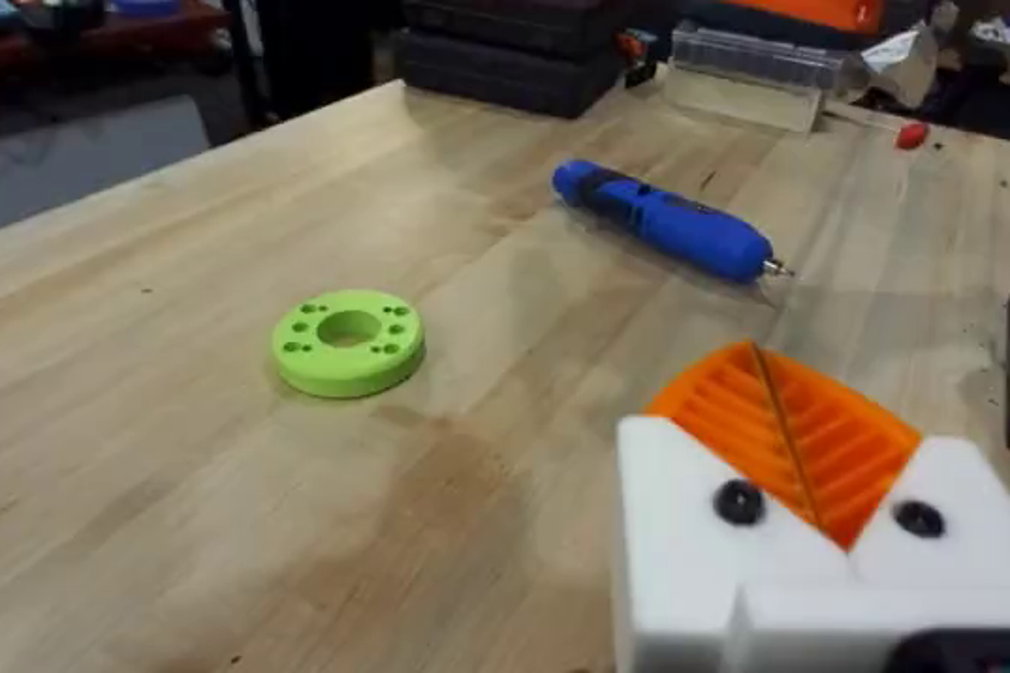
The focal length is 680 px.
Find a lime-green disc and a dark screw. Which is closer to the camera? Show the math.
Lime-green disc: at (348, 341), depth ≈ 44.1 cm
Dark screw: at (736, 500), depth ≈ 13.7 cm
Comparison: 13.7 < 44.1
Answer: dark screw
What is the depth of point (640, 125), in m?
0.790
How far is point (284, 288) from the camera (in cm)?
48.7
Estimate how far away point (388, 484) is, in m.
0.358
